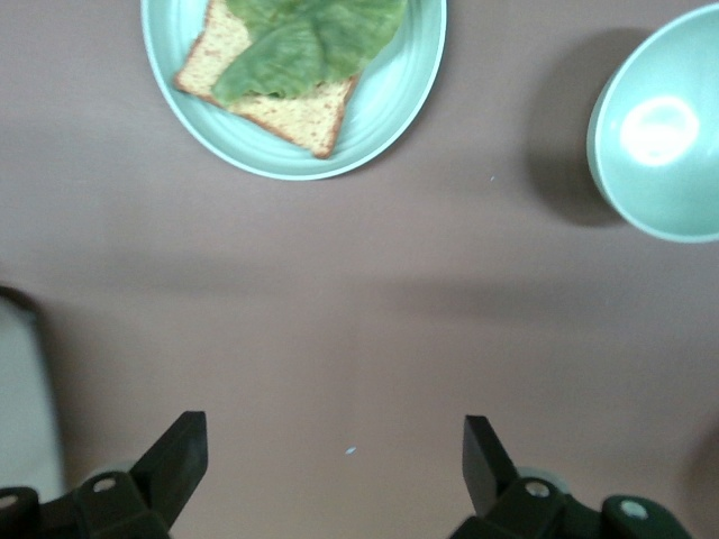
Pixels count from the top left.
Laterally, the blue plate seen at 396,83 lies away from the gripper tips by 3.3 centimeters right.
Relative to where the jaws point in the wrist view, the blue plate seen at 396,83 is 18.1 centimeters up.
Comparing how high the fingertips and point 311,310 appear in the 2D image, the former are lower.
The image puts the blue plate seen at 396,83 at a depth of 30.0 centimeters.
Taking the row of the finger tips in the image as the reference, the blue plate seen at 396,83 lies above it.
